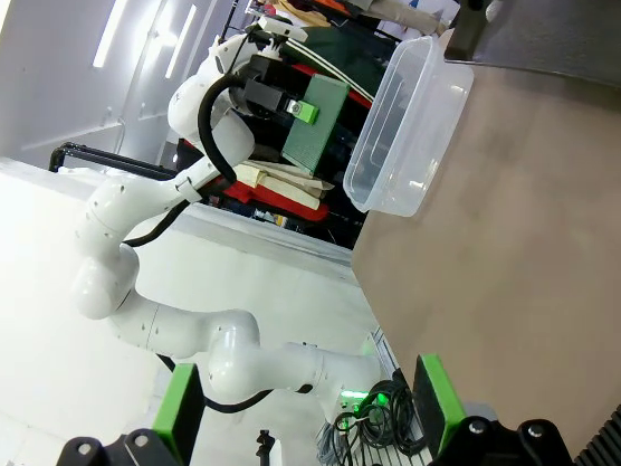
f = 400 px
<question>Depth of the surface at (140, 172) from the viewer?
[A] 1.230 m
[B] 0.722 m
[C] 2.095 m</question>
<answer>C</answer>
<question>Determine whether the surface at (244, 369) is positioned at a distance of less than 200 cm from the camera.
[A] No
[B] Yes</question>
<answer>B</answer>
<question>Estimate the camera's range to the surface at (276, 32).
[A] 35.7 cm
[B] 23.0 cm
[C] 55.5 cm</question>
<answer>C</answer>
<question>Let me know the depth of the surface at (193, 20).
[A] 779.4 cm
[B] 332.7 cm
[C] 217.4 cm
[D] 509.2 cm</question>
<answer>D</answer>
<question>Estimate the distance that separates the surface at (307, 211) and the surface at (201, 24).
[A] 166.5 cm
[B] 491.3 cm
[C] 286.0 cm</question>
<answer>B</answer>
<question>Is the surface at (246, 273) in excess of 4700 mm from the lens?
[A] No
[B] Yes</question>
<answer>A</answer>
